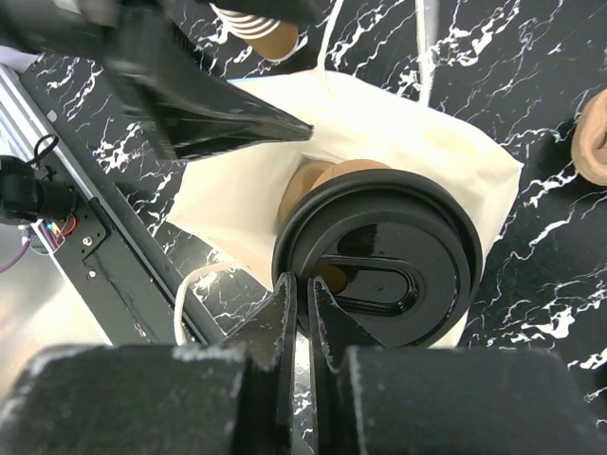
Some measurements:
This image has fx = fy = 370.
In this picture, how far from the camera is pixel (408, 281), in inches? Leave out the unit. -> 5.8
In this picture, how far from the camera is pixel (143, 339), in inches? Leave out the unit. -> 22.4
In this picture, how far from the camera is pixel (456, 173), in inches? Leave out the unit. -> 9.6
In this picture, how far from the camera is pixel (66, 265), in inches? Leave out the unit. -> 24.1
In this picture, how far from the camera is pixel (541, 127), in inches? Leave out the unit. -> 17.6
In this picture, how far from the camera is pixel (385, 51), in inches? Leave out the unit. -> 19.7
